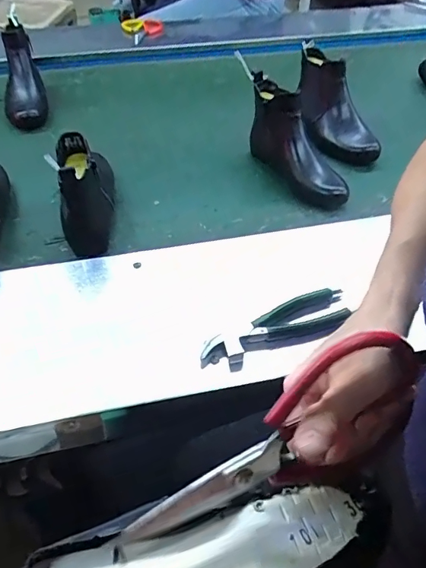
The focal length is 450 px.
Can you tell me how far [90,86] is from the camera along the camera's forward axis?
107.0 centimetres

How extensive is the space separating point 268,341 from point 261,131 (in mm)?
421

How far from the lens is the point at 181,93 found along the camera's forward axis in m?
1.09

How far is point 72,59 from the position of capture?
1112 mm

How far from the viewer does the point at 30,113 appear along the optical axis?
910 mm

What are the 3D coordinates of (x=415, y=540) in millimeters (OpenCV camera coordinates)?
(159, 201, 354)

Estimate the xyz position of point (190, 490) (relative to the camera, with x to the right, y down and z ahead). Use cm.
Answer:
(-1.3, 11.6, 25.5)

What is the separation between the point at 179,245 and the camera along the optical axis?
627mm

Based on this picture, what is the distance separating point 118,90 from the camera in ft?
3.40

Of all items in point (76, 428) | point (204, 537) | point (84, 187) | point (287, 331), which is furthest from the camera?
point (84, 187)

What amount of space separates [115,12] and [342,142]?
99.4 centimetres

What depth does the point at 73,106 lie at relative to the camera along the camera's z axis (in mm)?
971

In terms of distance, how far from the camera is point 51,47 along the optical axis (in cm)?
113.4

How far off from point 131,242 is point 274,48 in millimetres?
907

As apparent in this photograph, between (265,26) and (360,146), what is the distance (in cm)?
78.2

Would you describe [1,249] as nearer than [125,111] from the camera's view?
Yes

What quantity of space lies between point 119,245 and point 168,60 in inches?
28.48

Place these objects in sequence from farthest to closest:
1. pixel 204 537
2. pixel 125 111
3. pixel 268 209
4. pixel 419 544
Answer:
pixel 125 111 > pixel 268 209 > pixel 419 544 > pixel 204 537

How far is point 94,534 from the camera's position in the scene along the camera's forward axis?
26.3 centimetres

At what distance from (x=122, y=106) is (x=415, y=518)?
3.092 ft

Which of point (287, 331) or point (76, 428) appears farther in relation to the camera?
point (287, 331)

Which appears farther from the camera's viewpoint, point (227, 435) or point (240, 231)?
point (240, 231)

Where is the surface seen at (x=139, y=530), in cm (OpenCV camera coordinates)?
(-4.1, 13.7, 25.1)
